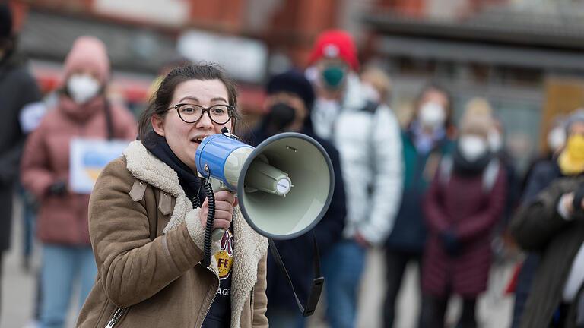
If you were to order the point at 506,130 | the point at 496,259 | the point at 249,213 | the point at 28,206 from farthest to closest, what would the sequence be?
the point at 506,130 → the point at 496,259 → the point at 28,206 → the point at 249,213

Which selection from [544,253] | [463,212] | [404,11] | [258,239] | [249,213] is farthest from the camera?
[404,11]

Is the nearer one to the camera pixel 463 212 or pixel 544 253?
pixel 544 253

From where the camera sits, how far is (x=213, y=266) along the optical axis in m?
4.56

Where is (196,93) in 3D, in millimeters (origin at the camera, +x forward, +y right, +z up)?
(4727, -298, 222)

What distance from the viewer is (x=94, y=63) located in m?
10.2

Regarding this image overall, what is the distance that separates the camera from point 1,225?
31.0 ft

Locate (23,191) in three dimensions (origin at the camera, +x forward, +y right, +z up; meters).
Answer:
(16.59, -2.95, -0.30)

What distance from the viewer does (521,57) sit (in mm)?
31375

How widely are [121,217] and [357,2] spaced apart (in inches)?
1788

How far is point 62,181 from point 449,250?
11.7ft

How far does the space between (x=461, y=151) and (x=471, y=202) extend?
0.46 metres

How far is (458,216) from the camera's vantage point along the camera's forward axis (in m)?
12.1

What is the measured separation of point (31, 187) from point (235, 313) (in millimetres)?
4971

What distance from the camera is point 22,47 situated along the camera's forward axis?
30547mm

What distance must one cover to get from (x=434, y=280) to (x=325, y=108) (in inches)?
79.3

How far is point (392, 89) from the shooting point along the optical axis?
3166 cm

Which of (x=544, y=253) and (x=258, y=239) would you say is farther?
(x=544, y=253)

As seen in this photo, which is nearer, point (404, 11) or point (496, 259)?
point (496, 259)

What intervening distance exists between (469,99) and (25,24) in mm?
9401

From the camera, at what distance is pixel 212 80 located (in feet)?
15.9

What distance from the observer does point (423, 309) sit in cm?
1245

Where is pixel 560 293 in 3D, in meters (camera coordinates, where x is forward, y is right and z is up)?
(7.85, 1.40, -0.67)
